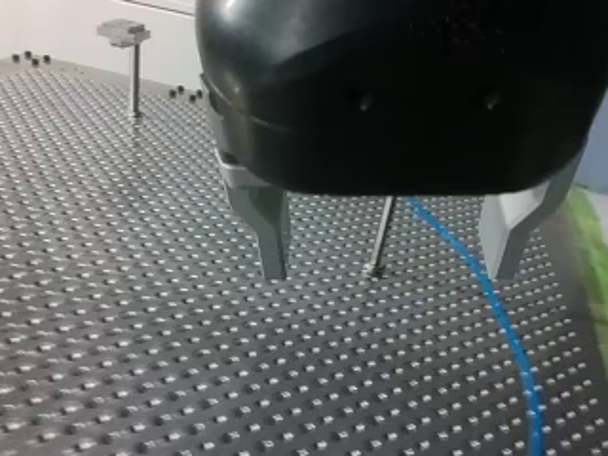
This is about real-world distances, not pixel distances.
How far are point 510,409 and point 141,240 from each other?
318 mm

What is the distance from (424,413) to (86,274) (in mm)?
264

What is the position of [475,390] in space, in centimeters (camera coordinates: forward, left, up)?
(38.7, -11.8, -11.1)

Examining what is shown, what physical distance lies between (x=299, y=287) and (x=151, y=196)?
0.624 feet

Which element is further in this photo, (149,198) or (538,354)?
(149,198)

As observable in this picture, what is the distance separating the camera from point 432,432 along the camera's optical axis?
0.347m

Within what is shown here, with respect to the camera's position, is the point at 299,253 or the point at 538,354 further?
the point at 299,253

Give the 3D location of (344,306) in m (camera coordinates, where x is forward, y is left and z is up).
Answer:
(0.451, -0.032, -0.062)

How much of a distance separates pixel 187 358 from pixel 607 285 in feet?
1.345

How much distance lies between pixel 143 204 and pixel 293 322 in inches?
8.31

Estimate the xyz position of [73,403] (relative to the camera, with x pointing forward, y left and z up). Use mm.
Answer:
(330, 129, -98)

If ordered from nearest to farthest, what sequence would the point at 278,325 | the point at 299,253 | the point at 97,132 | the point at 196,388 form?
the point at 196,388, the point at 278,325, the point at 299,253, the point at 97,132

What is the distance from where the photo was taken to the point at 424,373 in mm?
394

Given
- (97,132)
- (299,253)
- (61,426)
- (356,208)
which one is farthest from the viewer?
(97,132)

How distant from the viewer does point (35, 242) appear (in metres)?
0.468

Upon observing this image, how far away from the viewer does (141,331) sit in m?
0.392

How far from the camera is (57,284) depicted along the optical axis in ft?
1.396

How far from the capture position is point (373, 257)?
1.644ft

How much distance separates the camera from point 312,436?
332 mm

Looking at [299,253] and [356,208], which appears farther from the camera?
[356,208]

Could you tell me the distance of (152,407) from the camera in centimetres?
33.6

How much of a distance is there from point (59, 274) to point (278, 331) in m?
0.165

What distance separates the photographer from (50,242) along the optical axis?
0.471 metres
